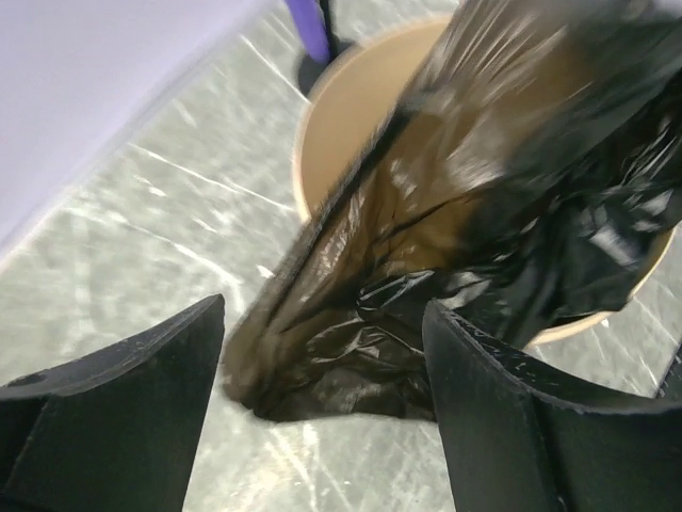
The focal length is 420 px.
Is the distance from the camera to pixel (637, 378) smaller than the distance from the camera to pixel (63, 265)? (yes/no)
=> Yes.
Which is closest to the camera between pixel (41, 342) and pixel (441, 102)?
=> The nearer one is pixel (441, 102).
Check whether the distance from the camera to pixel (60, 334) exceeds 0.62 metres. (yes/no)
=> No.
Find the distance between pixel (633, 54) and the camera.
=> Its depth is about 0.147 metres.
